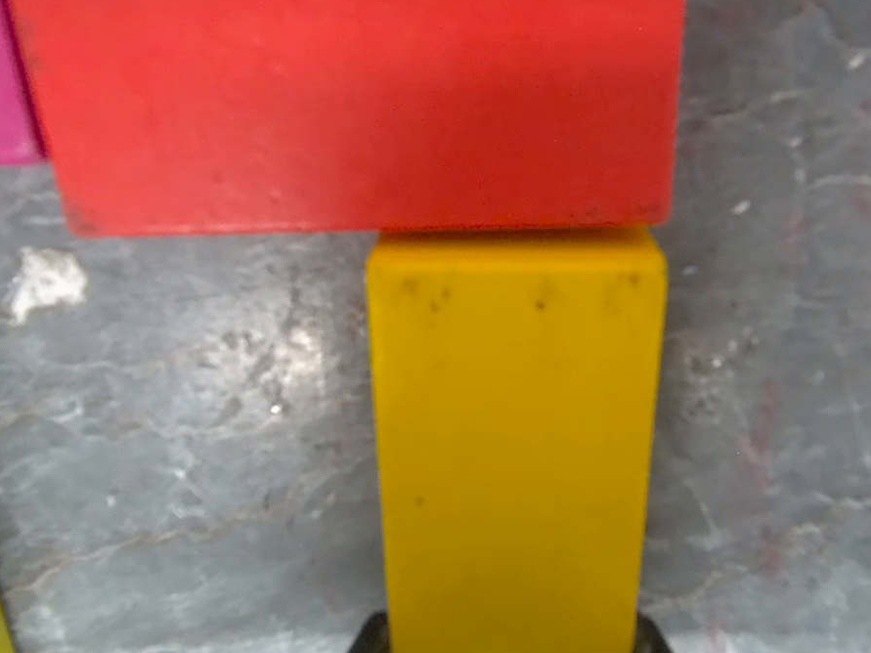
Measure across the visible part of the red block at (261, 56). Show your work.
Real span ≈ 5.9 cm
Edge pixels: (25, 62), (681, 47)
Span in the image = √((681 − 25)² + (62 − 47)²) = 656 px
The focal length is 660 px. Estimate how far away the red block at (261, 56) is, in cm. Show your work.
Depth = focal length × real span / span in the image = 660 × 5.9 / 656 = 5.9 cm
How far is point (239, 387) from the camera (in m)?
0.088
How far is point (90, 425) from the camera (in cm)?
8.9
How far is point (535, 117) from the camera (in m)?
0.061
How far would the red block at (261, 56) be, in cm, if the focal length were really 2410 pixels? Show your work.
Depth = focal length × real span / span in the image = 2410 × 5.9 / 656 = 21.7 cm
